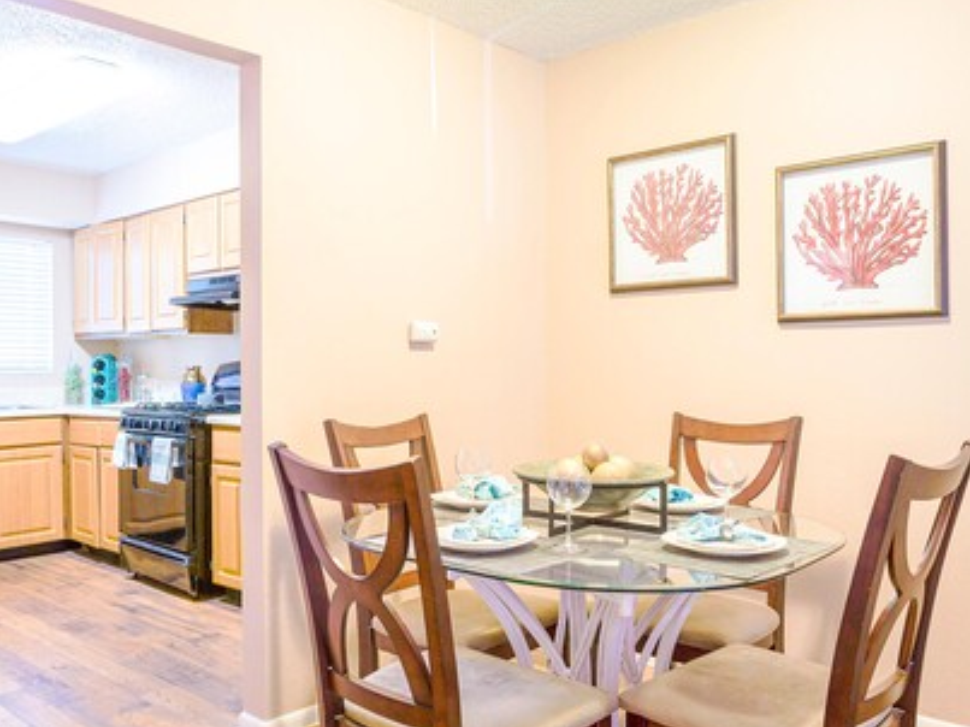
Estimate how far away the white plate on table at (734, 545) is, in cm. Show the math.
Endpoints: (664, 546), (787, 540)
Physical span: about 26.0 cm
Span in the image = sqrt((787 - 664)^2 + (546 - 540)^2) = 123 px
Focal length: about 870 px
Distance from the camera = focal length * physical span / span in the image = 870 * 26.0 / 123 = 183.9 cm
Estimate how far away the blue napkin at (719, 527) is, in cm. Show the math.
Endpoints: (671, 531), (765, 531)
Physical span: about 21.0 cm
Span in the image = 765 - 671 = 94 px
Distance from the camera = focal length * physical span / span in the image = 870 * 21.0 / 94 = 194.4 cm
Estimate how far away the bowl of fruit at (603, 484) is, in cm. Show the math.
Endpoints: (512, 473), (670, 473)
Physical span: about 39.7 cm
Span in the image = 670 - 512 = 158 px
Distance from the camera = focal length * physical span / span in the image = 870 * 39.7 / 158 = 218.6 cm
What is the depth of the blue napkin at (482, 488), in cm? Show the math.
Endpoints: (456, 490), (515, 486)
Physical span: about 16.4 cm
Span in the image = sqrt((515 - 456)^2 + (490 - 486)^2) = 59 px
Distance from the camera = focal length * physical span / span in the image = 870 * 16.4 / 59 = 241.8 cm
